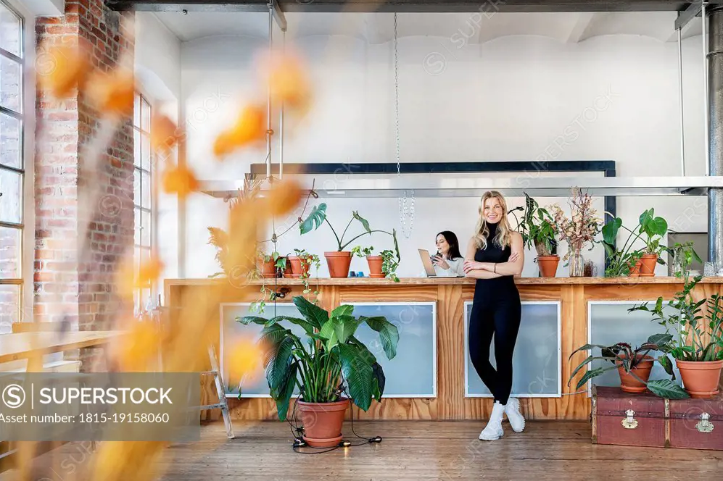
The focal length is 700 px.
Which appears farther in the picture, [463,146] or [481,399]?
[463,146]

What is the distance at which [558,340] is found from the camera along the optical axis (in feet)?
14.5

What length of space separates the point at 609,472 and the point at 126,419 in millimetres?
2159

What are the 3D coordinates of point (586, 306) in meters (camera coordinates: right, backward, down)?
(1.42, -4.42, 0.42)

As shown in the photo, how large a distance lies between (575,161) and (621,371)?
3.31 metres

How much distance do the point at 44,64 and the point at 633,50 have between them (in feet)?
17.5

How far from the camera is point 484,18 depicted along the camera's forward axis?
6.35m

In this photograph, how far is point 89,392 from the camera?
3093mm

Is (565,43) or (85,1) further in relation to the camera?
(565,43)

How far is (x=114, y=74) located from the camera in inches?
198

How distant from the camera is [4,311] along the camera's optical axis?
403cm

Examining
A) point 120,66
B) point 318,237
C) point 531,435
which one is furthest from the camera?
point 318,237

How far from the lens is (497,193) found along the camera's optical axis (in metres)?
4.03

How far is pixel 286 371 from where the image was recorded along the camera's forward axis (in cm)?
365

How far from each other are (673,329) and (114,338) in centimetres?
337

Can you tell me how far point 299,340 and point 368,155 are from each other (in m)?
3.30

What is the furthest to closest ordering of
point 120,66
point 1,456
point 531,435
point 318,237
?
point 318,237 → point 120,66 → point 531,435 → point 1,456

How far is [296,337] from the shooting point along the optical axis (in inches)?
151

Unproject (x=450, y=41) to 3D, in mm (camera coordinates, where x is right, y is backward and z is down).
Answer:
(887, -6933, -1981)

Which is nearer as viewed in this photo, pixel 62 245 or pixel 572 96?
pixel 62 245

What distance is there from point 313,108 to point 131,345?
315 cm

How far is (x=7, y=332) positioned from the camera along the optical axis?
402cm

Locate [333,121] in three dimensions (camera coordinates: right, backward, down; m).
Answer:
(-0.27, -6.94, -1.19)
